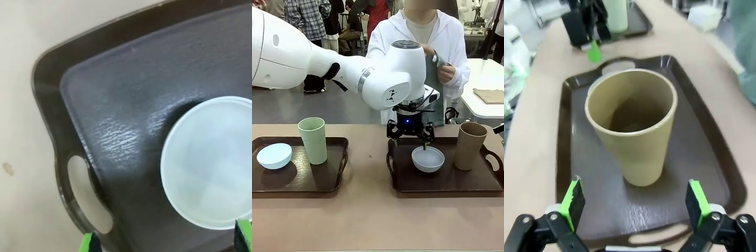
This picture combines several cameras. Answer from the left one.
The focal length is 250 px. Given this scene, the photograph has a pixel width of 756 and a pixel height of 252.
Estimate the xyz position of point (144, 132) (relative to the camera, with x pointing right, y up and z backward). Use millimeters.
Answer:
(18, -6, -241)

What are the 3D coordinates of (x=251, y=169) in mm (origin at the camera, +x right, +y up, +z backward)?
(117, -40, -209)

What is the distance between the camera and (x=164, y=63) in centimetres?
24.1

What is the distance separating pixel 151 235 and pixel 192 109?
0.141 meters

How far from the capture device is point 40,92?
0.226m

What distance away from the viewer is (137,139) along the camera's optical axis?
0.790 ft

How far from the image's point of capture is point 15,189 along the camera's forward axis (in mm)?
238

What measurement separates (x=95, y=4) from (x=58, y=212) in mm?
217

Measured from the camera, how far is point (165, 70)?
0.242 meters

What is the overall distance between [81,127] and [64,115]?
0.067 ft

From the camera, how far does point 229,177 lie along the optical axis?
0.213 meters

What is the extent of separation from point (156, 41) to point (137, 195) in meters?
0.157

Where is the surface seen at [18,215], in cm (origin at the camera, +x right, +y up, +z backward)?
(-11.8, -9.4, -24.0)

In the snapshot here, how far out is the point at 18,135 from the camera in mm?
235

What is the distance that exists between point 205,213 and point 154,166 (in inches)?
2.66

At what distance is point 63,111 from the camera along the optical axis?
0.768 ft

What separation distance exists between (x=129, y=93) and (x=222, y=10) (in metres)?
0.140

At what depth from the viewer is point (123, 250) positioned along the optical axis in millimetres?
244
